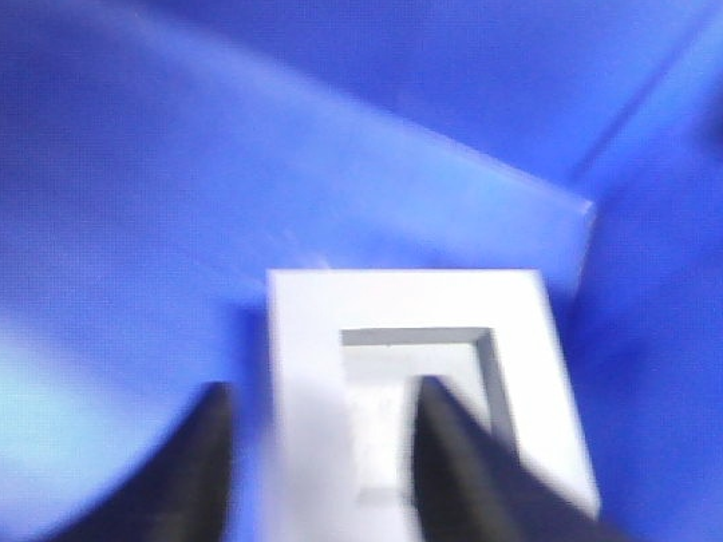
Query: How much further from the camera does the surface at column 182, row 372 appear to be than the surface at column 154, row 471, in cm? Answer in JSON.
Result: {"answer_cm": 19.8}
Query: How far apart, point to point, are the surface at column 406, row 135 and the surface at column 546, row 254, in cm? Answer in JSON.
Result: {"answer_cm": 9.8}
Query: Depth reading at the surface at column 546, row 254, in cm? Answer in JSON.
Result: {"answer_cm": 34.2}
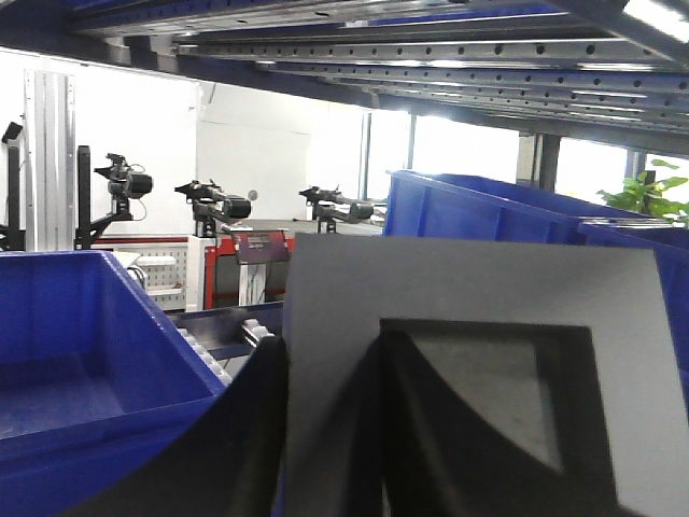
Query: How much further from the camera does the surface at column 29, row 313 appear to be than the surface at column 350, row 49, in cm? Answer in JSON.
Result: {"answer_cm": 13.6}
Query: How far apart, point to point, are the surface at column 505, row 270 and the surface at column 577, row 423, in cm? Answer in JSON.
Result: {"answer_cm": 3.6}
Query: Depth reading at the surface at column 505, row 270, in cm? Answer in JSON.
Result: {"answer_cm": 12.3}
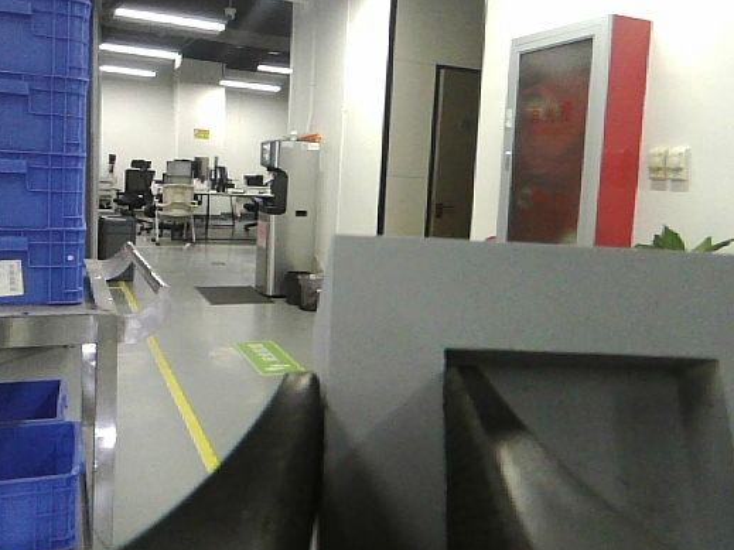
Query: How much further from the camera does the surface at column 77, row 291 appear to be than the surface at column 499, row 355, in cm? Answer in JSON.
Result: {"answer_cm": 128.6}
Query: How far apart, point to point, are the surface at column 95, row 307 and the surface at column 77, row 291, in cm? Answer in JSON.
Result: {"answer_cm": 8.6}
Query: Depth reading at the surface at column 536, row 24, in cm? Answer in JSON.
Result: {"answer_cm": 324.1}
